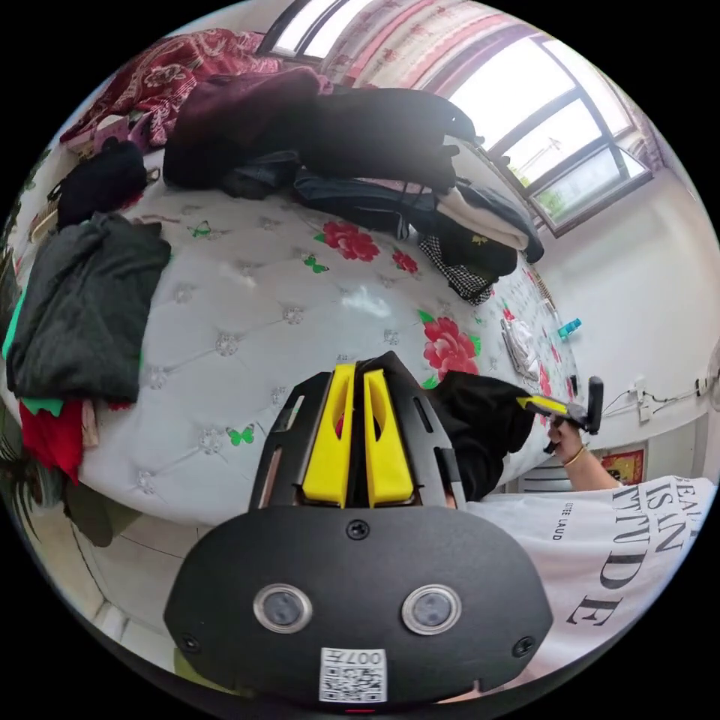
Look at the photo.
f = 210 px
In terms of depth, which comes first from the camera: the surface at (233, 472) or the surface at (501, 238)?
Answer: The surface at (233, 472).
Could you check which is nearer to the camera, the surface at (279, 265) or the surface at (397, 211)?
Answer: The surface at (279, 265).
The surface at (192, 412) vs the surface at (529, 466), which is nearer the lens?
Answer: The surface at (192, 412).
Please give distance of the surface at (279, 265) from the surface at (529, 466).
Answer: About 88.9 centimetres.
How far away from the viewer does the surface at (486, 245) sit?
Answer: About 45.8 centimetres.
